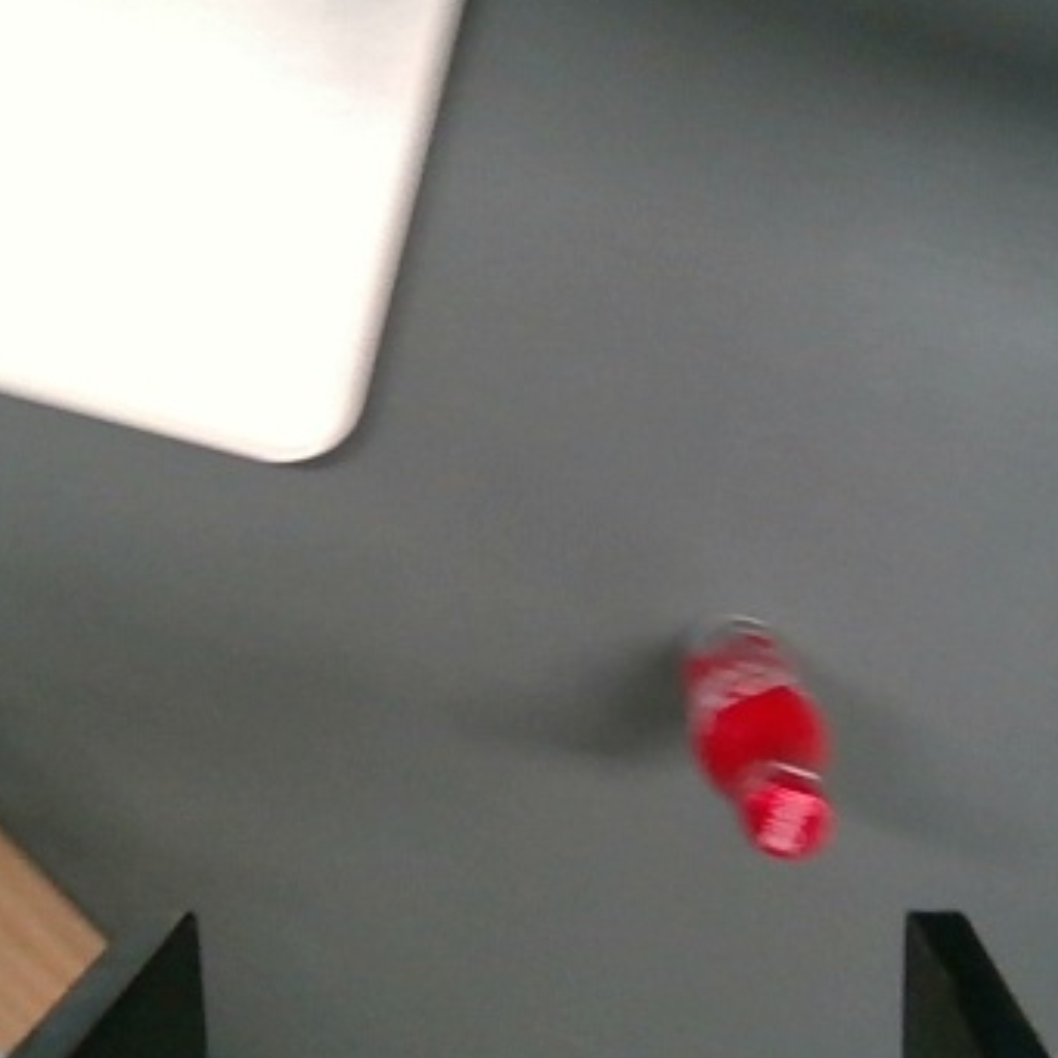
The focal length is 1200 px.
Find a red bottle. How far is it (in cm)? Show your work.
Pixel: (755, 718)
Endpoints: (704, 768), (818, 711)
Apparent size = sqrt((818 - 704)^2 + (768 - 711)^2) = 127 px
Physical size: about 5.1 cm
Depth = focal length * physical size / apparent size = 1200 * 5.1 / 127 = 48.2 cm
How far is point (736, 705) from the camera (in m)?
0.47
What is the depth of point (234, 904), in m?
0.61
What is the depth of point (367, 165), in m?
0.55
